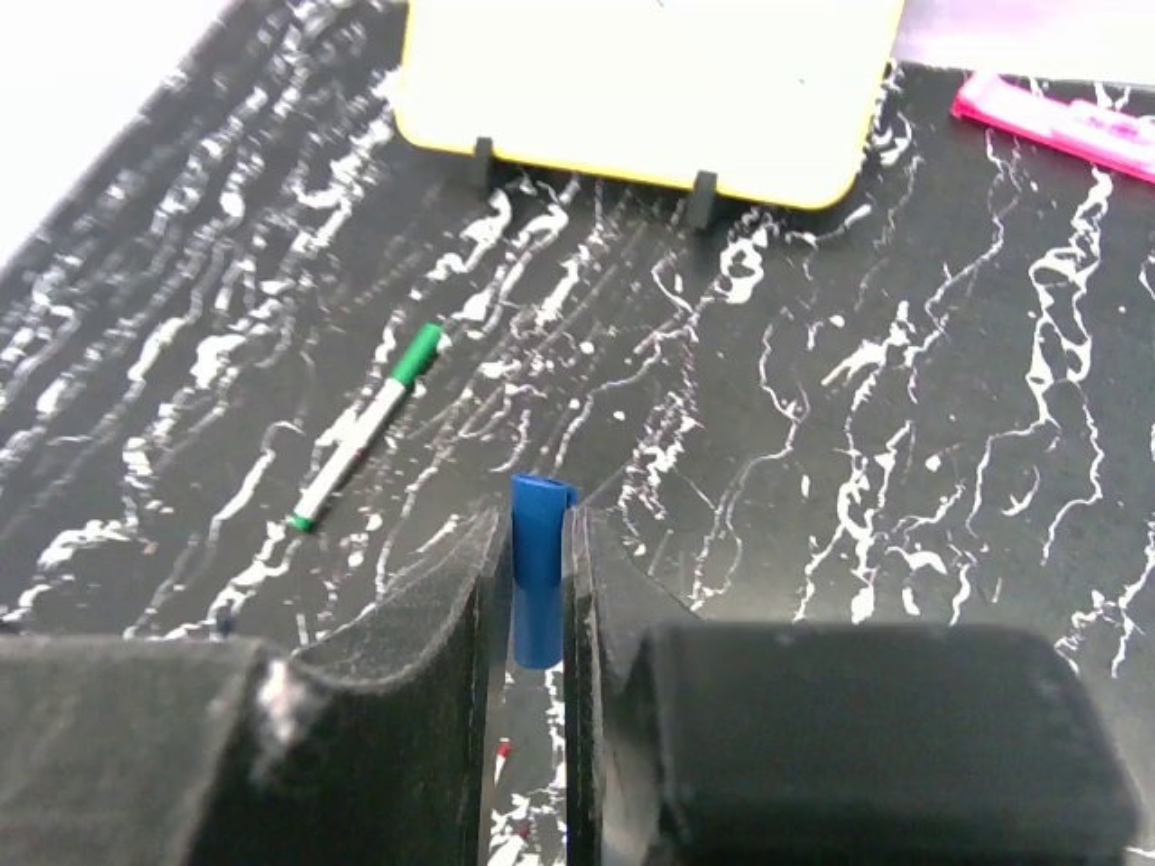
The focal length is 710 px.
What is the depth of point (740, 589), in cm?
32.8
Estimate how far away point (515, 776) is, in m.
0.317
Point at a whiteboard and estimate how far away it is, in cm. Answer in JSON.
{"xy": [652, 91], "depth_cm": 40.4}
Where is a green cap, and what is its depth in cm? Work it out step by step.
Pixel: (419, 356)
Edges: (401, 381), (439, 326)
Span in the image = sqrt((439 - 401)^2 + (381 - 326)^2) = 67 px
Physical span ≈ 4.0 cm
Distance = focal length * physical span / span in the image = 710 * 4.0 / 67 = 42.4 cm
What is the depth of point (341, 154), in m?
0.529
